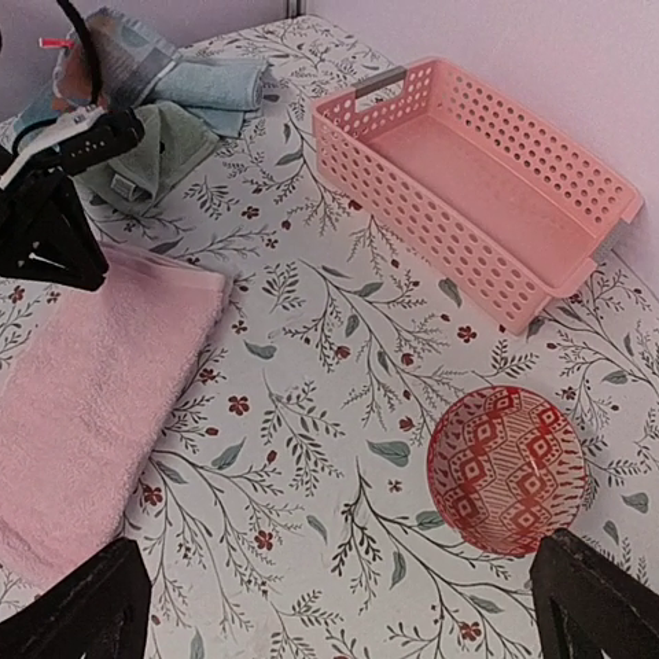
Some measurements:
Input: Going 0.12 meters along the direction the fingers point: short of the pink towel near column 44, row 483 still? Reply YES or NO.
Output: YES
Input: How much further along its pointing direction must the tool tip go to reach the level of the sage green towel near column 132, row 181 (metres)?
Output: 0.390 meters
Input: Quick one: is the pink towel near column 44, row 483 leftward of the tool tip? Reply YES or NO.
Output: YES
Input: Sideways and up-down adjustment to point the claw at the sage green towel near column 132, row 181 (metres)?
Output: 0.204 meters left / 0.037 meters up
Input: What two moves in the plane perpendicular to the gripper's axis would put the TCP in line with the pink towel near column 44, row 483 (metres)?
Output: 0.226 meters left / 0.153 meters down
